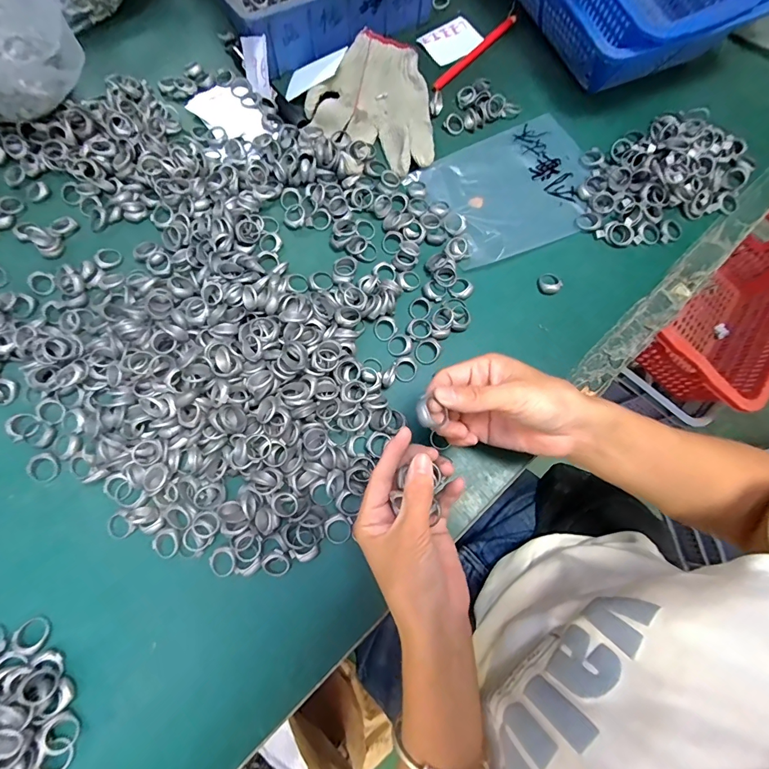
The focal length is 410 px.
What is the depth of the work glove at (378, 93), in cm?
45.9
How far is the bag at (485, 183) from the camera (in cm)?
44.4
